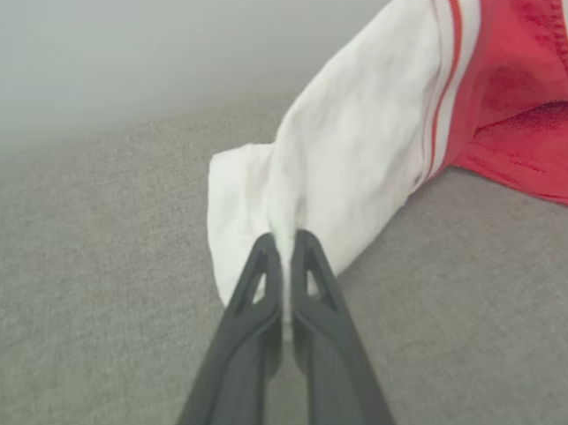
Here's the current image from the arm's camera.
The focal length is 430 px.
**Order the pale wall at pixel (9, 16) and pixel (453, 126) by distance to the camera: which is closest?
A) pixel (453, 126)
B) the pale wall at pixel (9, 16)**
A) pixel (453, 126)

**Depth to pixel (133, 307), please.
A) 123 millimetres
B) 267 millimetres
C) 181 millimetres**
C) 181 millimetres

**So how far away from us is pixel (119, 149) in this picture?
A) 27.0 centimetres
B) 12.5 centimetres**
A) 27.0 centimetres

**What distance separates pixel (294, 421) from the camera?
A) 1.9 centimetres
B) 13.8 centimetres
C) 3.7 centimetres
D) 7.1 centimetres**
B) 13.8 centimetres

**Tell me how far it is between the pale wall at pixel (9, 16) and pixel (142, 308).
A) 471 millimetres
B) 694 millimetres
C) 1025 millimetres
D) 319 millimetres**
D) 319 millimetres

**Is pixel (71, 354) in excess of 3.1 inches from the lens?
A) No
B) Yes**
B) Yes

